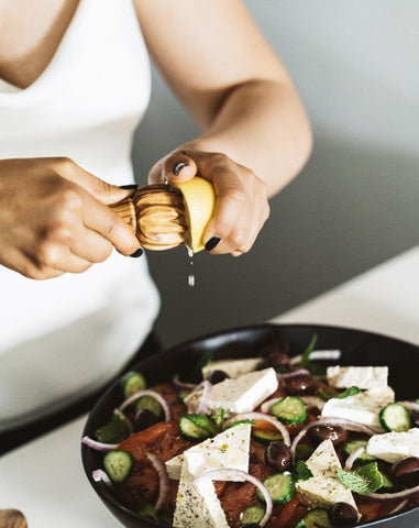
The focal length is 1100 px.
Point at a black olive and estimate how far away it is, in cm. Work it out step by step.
Pixel: (328, 433)
Opposite edges: (308, 432), (346, 436)
Size in the image = sqrt((346 - 308)^2 + (436 - 432)^2) = 38 px
Actual size ≈ 2.8 cm
Distance from the camera = focal length * actual size / size in the image = 1100 * 2.8 / 38 = 81.1 cm
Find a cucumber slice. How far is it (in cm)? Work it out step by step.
Pixel: (278, 487)
Opposite edges: (257, 496), (294, 482)
Size in the image = sqrt((294 - 257)^2 + (496 - 482)^2) = 40 px
Actual size ≈ 2.7 cm
Distance from the camera = focal length * actual size / size in the image = 1100 * 2.7 / 40 = 74.2 cm
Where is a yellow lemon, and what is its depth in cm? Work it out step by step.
Pixel: (197, 209)
Opposite edges: (196, 252), (198, 176)
Size in the image = sqrt((198 - 196)^2 + (252 - 176)^2) = 76 px
Actual size ≈ 5.2 cm
Distance from the camera = focal length * actual size / size in the image = 1100 * 5.2 / 76 = 75.3 cm
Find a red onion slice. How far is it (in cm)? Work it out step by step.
Pixel: (331, 422)
Opposite edges: (295, 437), (373, 429)
Size in the image = sqrt((373 - 295)^2 + (437 - 429)^2) = 78 px
Actual size ≈ 5.8 cm
Distance from the camera = focal length * actual size / size in the image = 1100 * 5.8 / 78 = 81.8 cm
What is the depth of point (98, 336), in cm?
101.8
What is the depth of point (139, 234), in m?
0.75
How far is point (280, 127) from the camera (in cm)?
101.7
